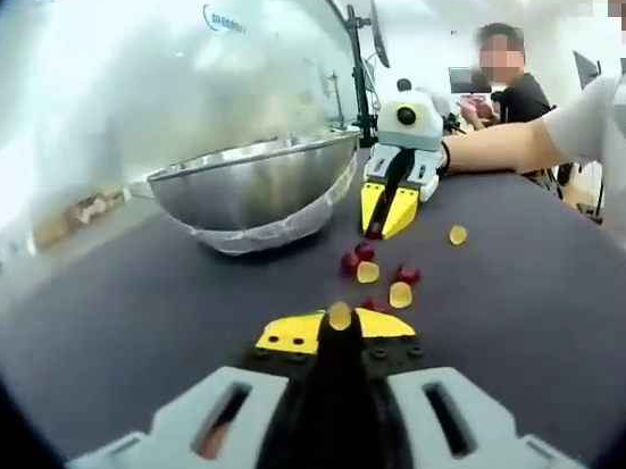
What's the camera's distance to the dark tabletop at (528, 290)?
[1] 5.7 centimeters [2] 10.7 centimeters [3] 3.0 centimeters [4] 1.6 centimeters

2

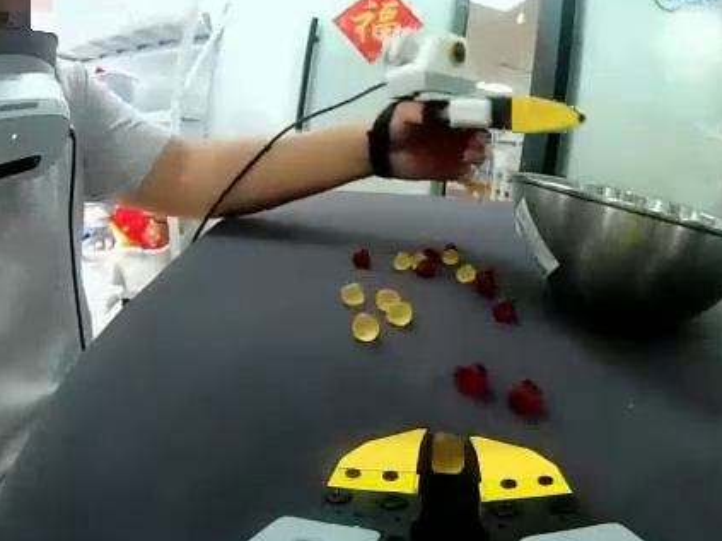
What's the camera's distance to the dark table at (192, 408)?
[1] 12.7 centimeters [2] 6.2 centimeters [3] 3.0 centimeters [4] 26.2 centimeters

1

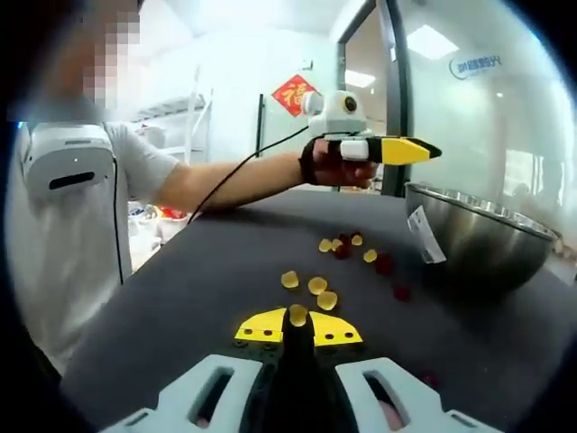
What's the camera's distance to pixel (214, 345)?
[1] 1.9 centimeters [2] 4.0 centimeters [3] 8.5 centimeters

3

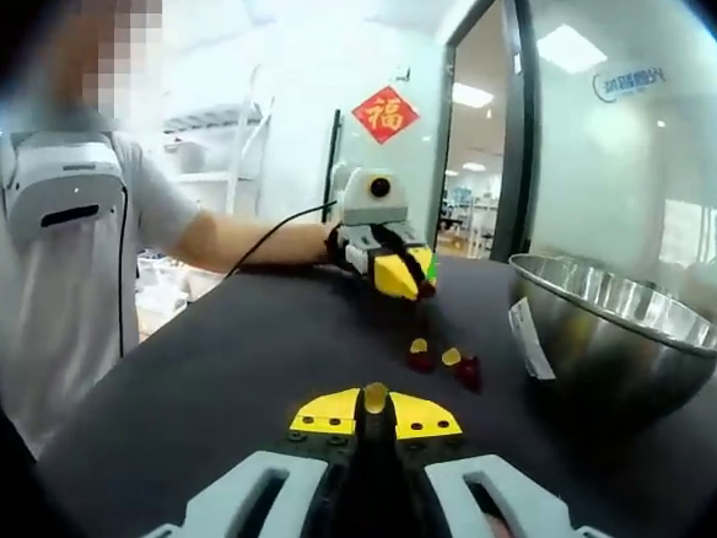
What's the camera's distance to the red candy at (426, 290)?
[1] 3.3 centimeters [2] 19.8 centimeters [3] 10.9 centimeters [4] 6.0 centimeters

2

